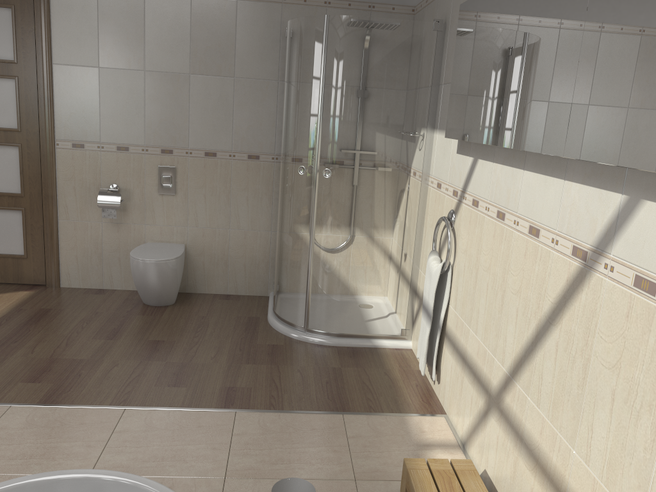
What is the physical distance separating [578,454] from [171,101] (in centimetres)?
334

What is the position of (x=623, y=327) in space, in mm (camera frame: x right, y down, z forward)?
(724, 200, 1394)

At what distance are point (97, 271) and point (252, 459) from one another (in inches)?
95.3

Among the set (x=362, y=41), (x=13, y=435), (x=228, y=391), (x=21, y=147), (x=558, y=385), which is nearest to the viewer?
(x=558, y=385)

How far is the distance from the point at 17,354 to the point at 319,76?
2.24 metres

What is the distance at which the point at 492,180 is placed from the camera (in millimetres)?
2302

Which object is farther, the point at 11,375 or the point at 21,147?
the point at 21,147

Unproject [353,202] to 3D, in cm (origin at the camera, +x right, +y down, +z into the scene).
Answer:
(15, -25, 330)

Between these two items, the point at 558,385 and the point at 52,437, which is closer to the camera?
the point at 558,385

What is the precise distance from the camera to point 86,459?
221 cm

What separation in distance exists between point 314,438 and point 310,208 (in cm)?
139

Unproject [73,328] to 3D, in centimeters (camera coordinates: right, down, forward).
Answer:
(-154, 50, 344)

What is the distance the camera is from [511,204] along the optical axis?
2.11 meters

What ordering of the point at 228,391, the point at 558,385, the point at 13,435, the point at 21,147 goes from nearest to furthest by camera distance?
the point at 558,385, the point at 13,435, the point at 228,391, the point at 21,147

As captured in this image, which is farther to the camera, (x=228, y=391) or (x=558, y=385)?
(x=228, y=391)

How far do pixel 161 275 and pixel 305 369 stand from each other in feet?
4.07

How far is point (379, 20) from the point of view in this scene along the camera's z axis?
121 inches

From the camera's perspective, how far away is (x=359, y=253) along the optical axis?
3370 millimetres

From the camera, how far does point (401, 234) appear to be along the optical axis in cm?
336

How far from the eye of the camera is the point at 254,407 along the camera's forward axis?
106 inches

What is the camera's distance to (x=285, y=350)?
3344 mm

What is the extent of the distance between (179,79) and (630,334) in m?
3.36

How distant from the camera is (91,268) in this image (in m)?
4.15
